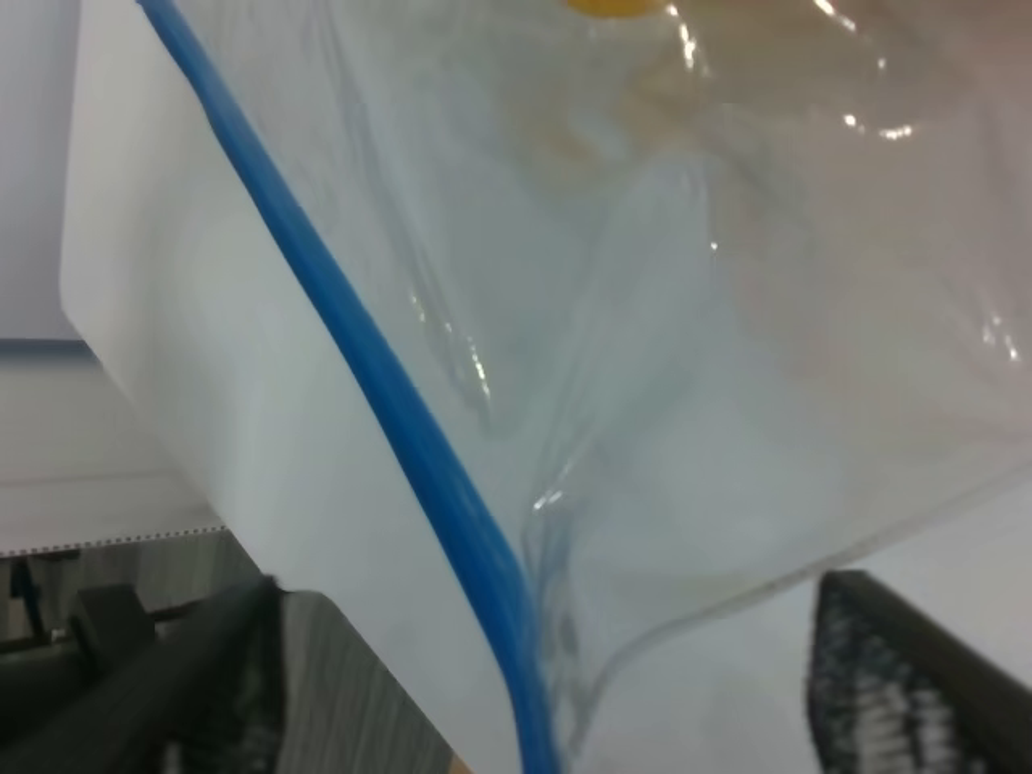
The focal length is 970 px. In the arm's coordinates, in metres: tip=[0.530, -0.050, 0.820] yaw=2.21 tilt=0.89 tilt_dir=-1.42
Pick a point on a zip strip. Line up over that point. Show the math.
Zip strip: at (402, 420)
Going straight down, the gripper lands at: (964, 533)
Offset right in the image ≈ -0.199 m
Offset up in the image ≈ 0.017 m
Image right, in the arm's axes = (cos(yaw), sin(yaw)) = (cos(2.21), sin(2.21)) = (-0.597, 0.803)
Image up, in the arm's axes = (-sin(yaw), cos(yaw)) = (-0.803, -0.597)
Move = offset right × image right + offset up × image up = -0.199 × (-0.597, 0.803) + 0.017 × (-0.803, -0.597) = (0.105, -0.170) m
Target = tip + move = (0.530, -0.050) + (0.105, -0.170) = (0.635, -0.220) m
Distance to move = √(0.105² + (-0.170)²) = 0.200 m
Already lined up (within 0.02 m)? 0.200 ≥ 0.02, so no
